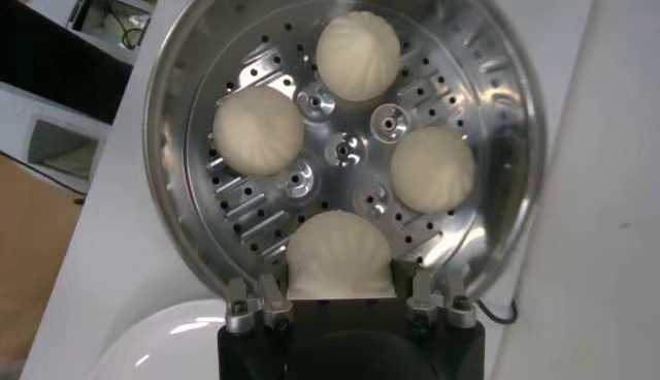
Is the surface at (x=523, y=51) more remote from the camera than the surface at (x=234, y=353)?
Yes.
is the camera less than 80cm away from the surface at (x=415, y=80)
Yes.
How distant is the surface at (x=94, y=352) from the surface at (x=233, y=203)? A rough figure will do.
31cm.
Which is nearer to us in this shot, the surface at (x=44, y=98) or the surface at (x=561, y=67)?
The surface at (x=561, y=67).
